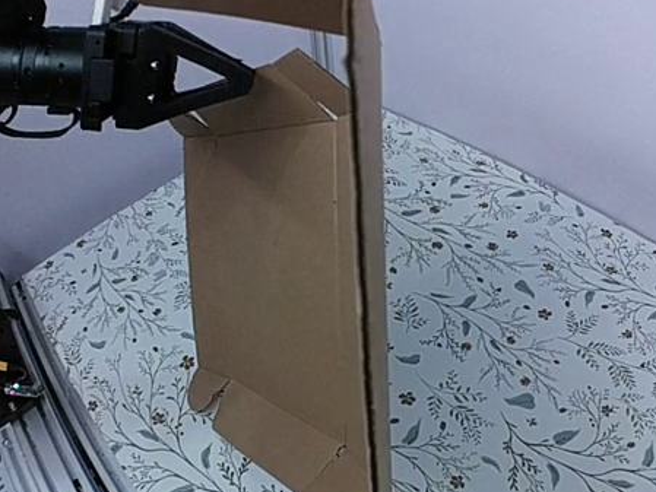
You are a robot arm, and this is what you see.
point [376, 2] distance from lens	807 mm
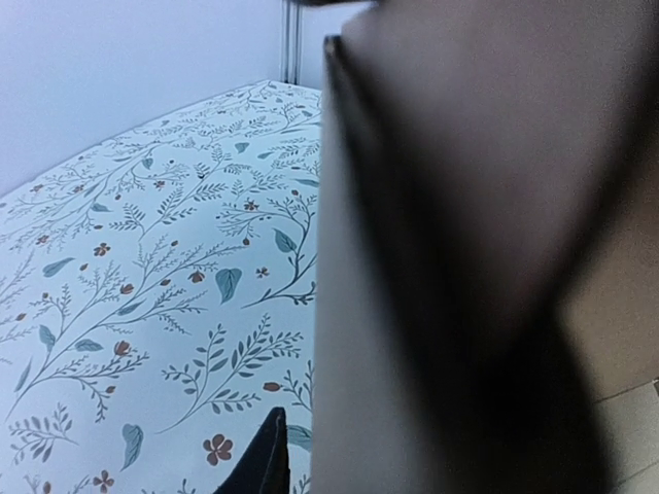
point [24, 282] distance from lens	222 mm
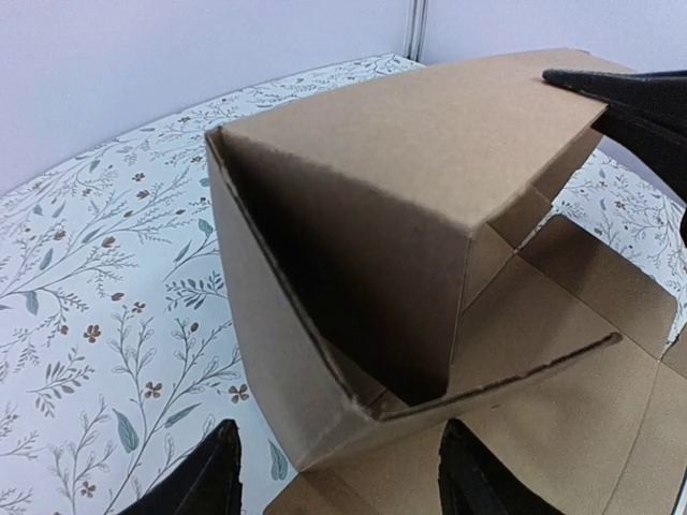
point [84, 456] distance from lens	177 mm
